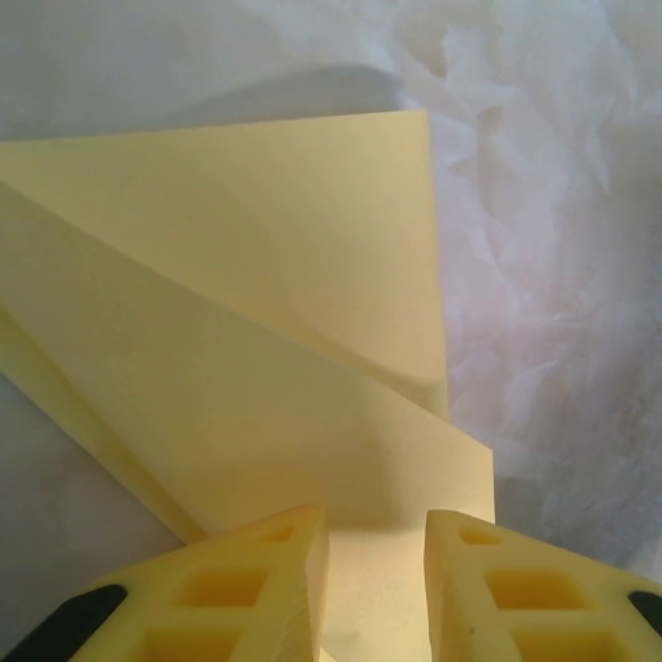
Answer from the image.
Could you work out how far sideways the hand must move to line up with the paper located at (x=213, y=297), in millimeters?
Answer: 24 millimeters left
